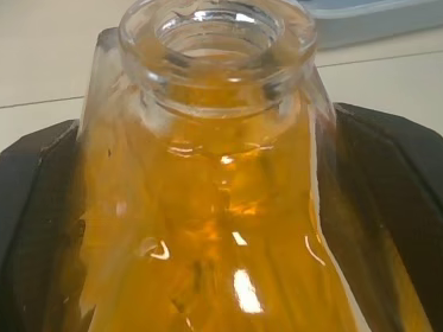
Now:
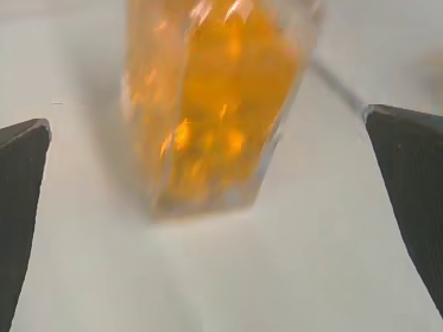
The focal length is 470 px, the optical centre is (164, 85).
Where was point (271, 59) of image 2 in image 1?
out of view
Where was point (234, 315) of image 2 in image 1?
out of view
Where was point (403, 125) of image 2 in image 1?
on the gripper
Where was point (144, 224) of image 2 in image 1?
out of view
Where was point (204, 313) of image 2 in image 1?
out of view
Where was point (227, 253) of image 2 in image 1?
out of view
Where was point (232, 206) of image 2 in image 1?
out of view
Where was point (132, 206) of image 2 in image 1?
out of view
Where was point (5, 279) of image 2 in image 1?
on the gripper
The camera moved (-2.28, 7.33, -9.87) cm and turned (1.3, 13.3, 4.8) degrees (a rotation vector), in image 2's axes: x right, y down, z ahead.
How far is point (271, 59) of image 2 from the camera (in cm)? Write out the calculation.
Same point in image 1: out of view, so can't triangulate
Depth ≈ 17.2 cm
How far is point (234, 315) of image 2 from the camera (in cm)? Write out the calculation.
Same point in image 1: out of view, so can't triangulate
Depth ≈ 18.2 cm
